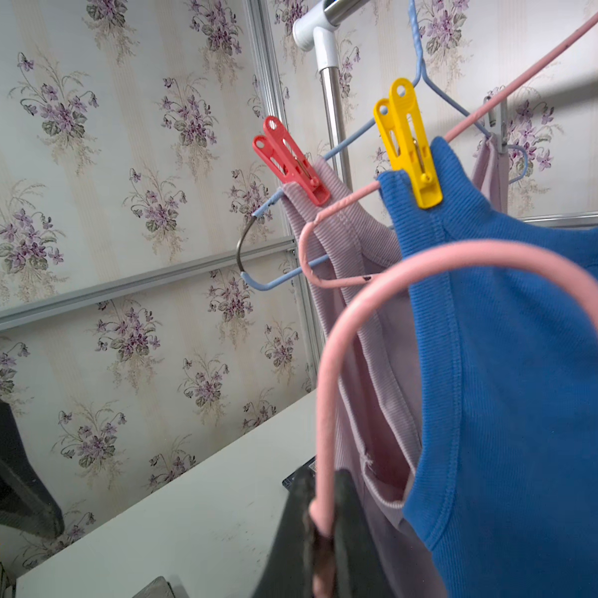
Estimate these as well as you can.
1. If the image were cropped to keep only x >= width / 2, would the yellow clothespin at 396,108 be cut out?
no
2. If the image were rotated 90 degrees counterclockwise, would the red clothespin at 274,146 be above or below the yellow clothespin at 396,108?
below
